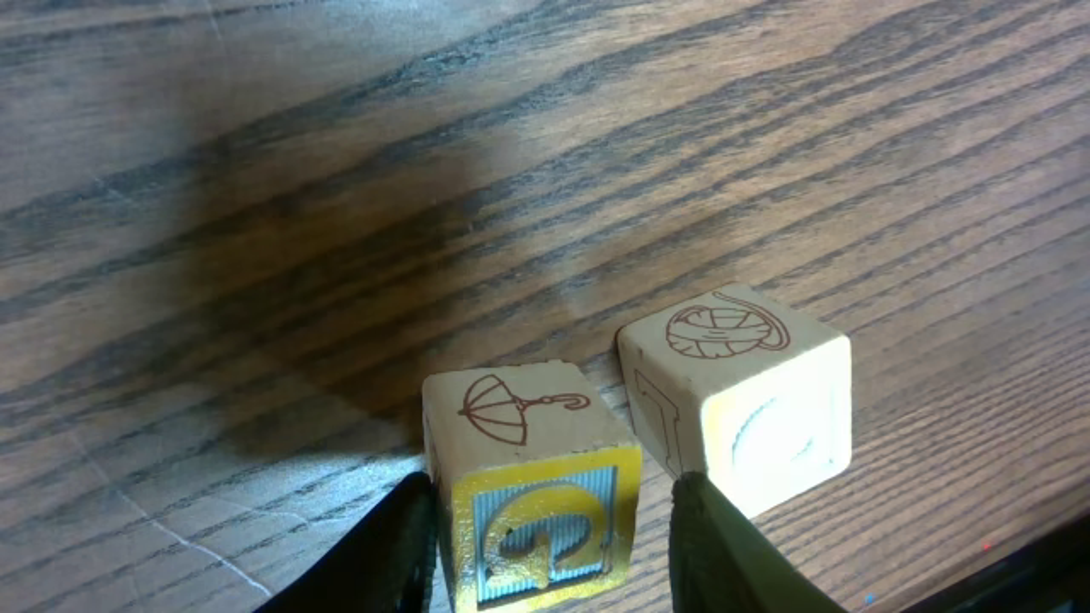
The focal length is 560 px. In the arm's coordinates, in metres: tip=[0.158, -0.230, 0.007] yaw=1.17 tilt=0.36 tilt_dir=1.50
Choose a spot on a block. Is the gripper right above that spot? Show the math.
Block: pixel (736, 365)
Spot straight below the gripper: (541, 503)
Offset right in the picture ~ 0.032 m
Offset up in the picture ~ 0.025 m
Picture right, in the arm's axes = (cos(yaw), sin(yaw)) = (cos(1.17), sin(1.17)) = (0.390, 0.921)
Picture up, in the arm's axes = (-sin(yaw), cos(yaw)) = (-0.921, 0.390)
Move = offset right * picture right + offset up * picture up = 0.032 * (0.390, 0.921) + 0.025 * (-0.921, 0.390) = (-0.011, 0.039) m
Target = tip + move = (0.158, -0.230) + (-0.011, 0.039) = (0.147, -0.191) m
Length of the move = sqrt((-0.011)**2 + 0.039**2) = 0.041 m
Lined up (within 0.02 m)? 0.041 >= 0.02, so no
